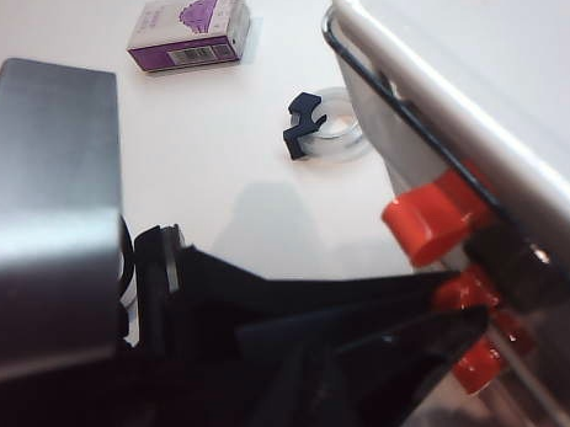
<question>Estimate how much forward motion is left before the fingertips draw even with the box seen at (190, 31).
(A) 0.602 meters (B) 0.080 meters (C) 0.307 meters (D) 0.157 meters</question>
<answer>(C) 0.307 meters</answer>
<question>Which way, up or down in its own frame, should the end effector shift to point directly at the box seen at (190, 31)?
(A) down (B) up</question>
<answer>(A) down</answer>
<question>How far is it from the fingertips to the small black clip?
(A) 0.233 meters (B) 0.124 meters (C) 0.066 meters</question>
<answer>(A) 0.233 meters</answer>
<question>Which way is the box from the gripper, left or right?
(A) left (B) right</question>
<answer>(A) left</answer>
